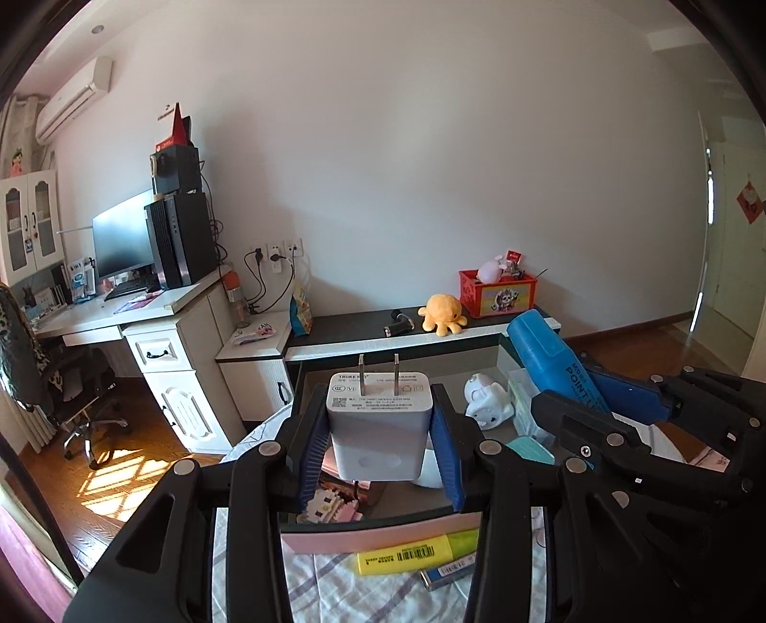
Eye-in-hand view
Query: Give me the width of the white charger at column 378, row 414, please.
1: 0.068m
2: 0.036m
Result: 2: 0.036m
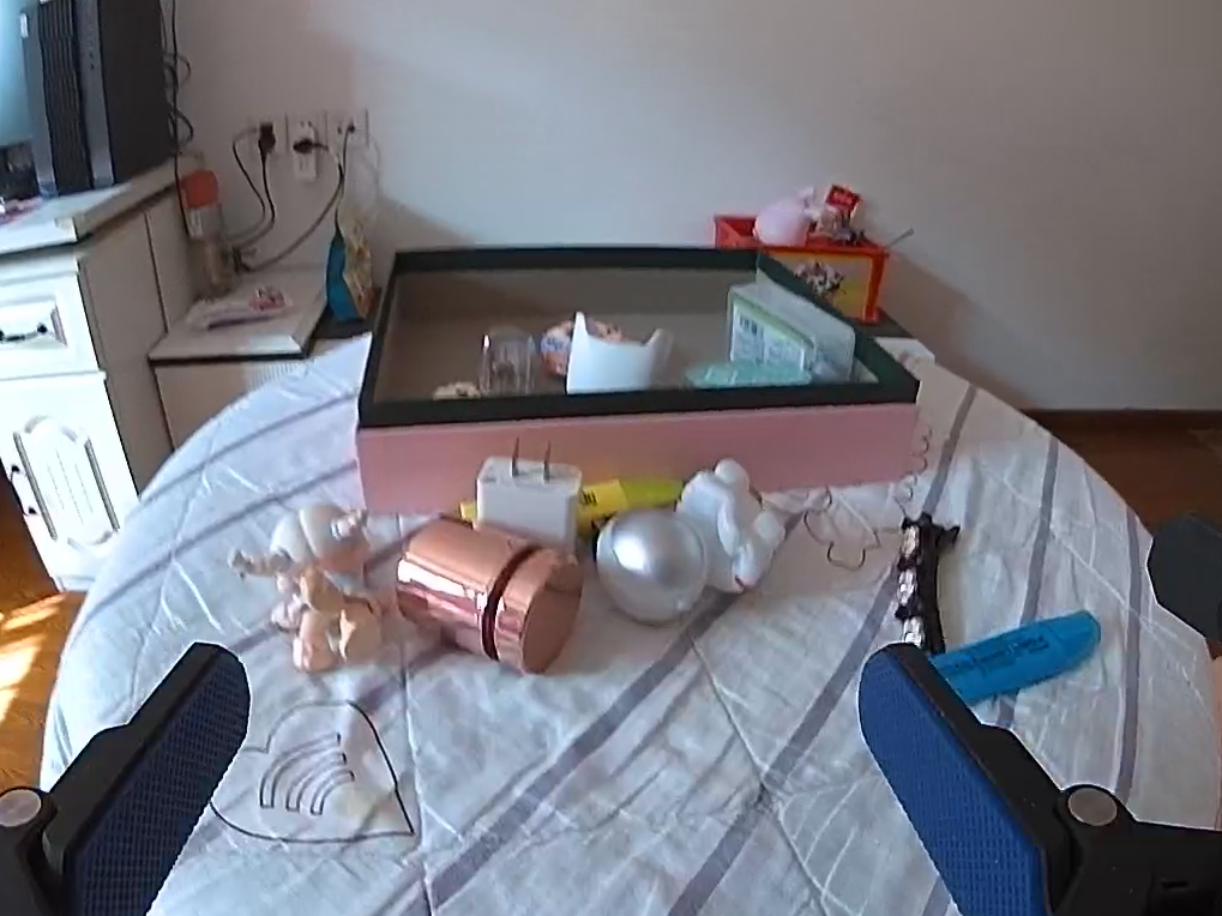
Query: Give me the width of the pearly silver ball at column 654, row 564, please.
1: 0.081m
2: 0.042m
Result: 2: 0.042m
